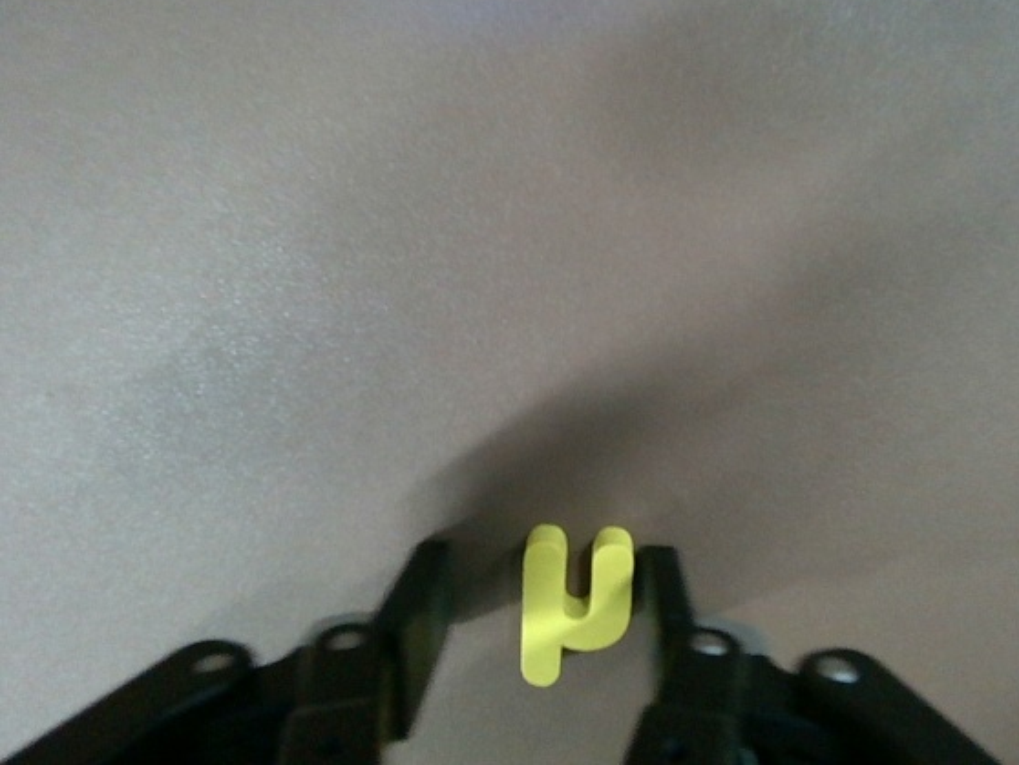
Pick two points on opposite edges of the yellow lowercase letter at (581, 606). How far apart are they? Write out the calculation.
Physical span ≈ 2.3 cm
Opposite edges: (521, 606), (632, 606)
Span in pixels = 632 - 521 = 111 px
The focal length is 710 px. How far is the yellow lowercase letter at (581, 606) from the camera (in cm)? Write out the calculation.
Depth = focal length · physical span / span in pixels = 710 · 2.3 / 111 = 14.7 cm
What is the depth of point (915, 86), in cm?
13.5
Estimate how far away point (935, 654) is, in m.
0.157
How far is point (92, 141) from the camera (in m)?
0.139
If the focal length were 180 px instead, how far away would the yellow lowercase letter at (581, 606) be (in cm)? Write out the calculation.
Depth = focal length · physical span / span in pixels = 180 · 2.3 / 111 = 3.7 cm
